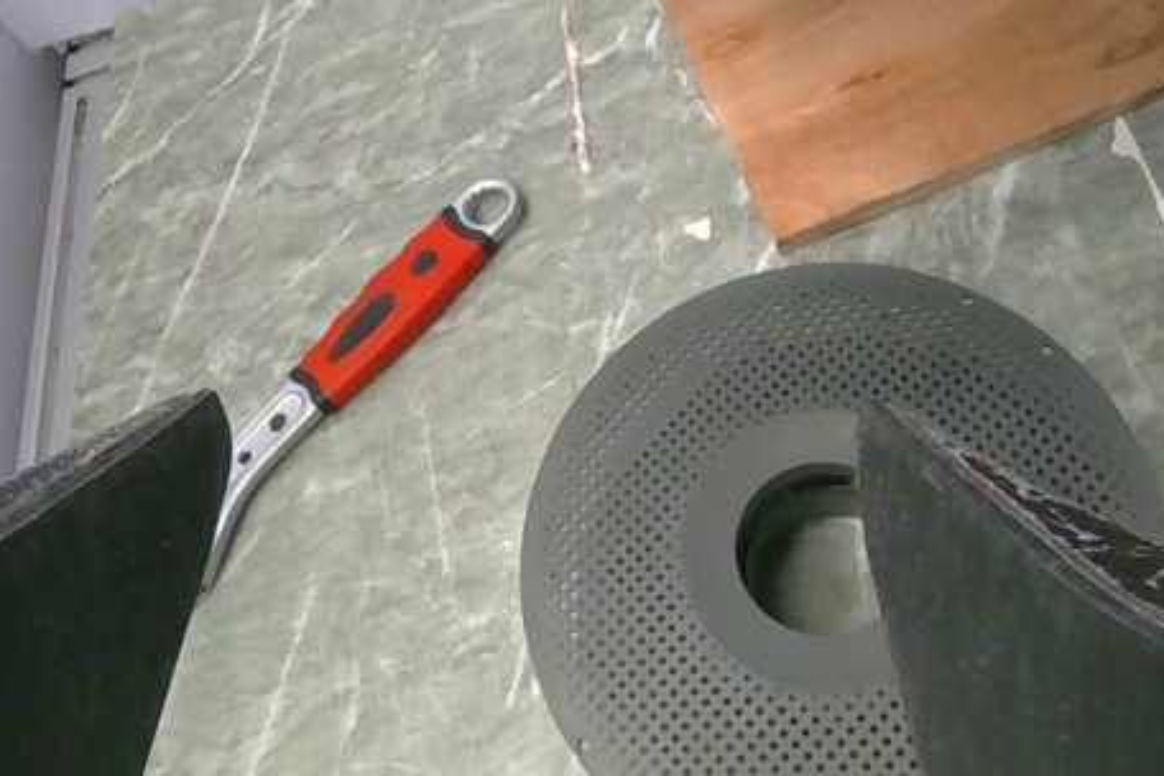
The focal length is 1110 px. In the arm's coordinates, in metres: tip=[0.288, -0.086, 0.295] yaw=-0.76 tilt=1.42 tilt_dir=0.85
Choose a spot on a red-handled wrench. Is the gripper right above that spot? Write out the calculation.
Red-handled wrench: pixel (414, 287)
Spot straight below the gripper: (752, 706)
Gap right in the picture: about -0.146 m
Gap up in the picture: about 0.193 m
Picture right, in the arm's axes = (cos(yaw), sin(yaw)) = (cos(-0.76), sin(-0.76)) = (0.725, -0.689)
Picture up, in the arm's axes = (-sin(yaw), cos(yaw)) = (0.689, 0.725)
Move = gap right * picture right + gap up * picture up = -0.146 * (0.725, -0.689) + 0.193 * (0.689, 0.725) = (0.027, 0.241) m
Goal = tip + move = (0.288, -0.086) + (0.027, 0.241) = (0.315, 0.155) m
Distance to move = sqrt(0.027^2 + 0.241^2) = 0.243 m
Lined up (within 0.02 m)? 0.243 >= 0.02, so no
